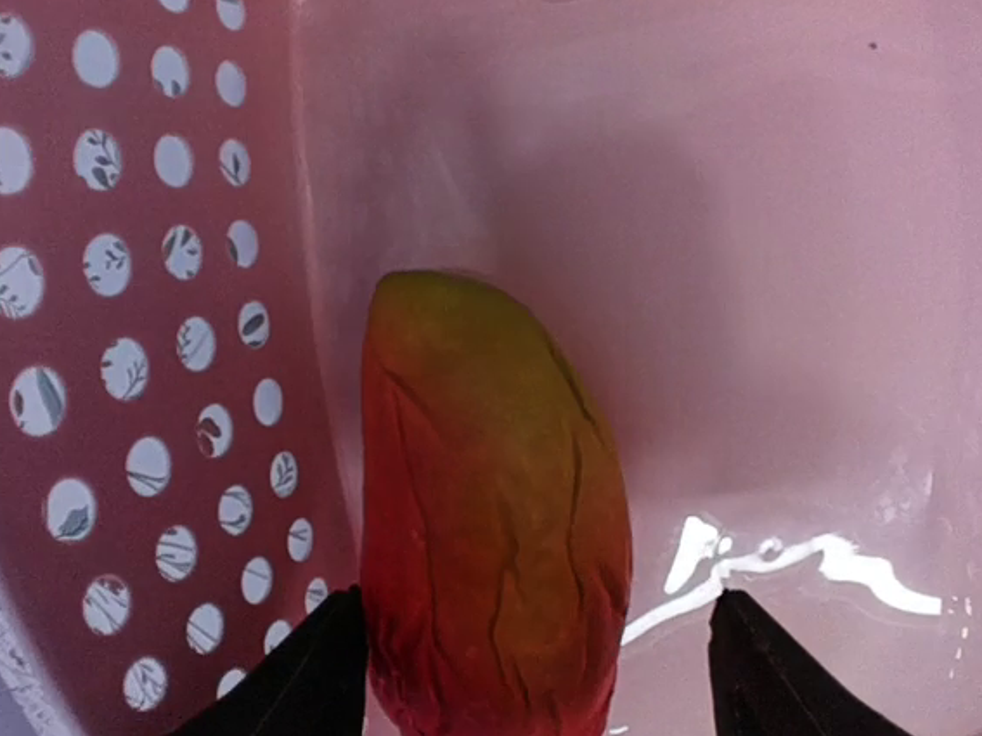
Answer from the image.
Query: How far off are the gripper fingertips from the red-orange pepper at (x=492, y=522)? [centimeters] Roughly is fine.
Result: 3 centimeters.
